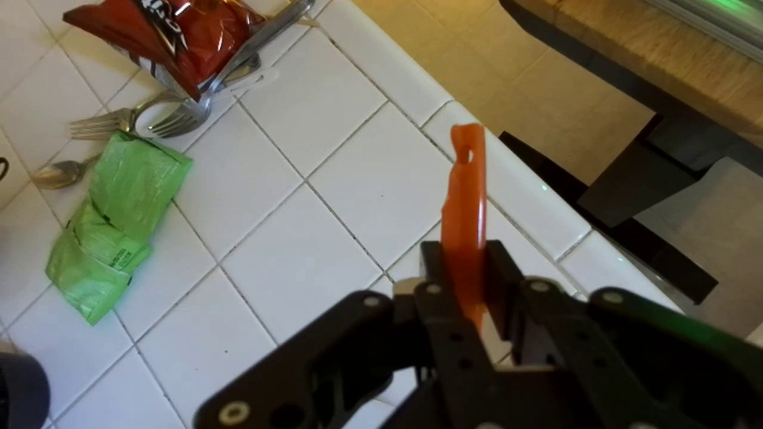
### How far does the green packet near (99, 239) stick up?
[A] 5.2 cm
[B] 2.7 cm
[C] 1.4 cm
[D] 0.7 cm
B

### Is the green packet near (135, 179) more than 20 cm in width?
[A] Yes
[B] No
B

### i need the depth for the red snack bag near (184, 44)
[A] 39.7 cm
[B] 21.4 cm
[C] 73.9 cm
A

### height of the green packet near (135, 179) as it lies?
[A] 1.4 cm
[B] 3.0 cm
B

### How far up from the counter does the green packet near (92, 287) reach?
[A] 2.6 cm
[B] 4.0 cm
A

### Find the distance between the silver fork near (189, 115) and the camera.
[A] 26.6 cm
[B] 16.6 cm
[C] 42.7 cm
C

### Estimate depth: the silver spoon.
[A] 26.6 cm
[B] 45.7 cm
B

